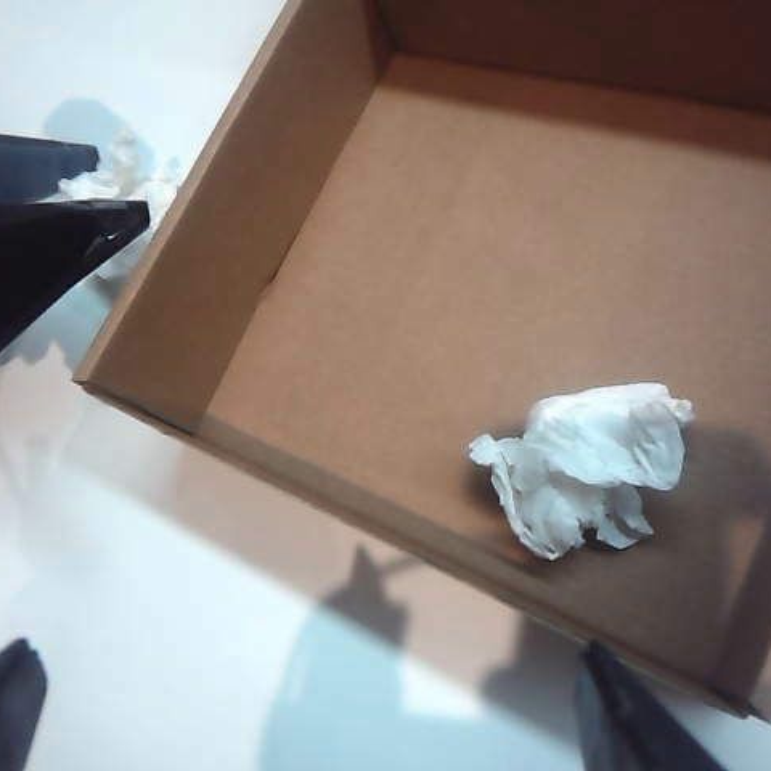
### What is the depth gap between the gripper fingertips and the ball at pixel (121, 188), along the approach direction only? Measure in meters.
Looks like 0.246 meters.

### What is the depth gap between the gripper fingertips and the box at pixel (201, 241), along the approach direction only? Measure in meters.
Looks like 0.173 meters.

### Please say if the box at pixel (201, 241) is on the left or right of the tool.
Going by the photo, left.

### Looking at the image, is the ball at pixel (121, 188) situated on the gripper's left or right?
For the ball at pixel (121, 188), it's left.

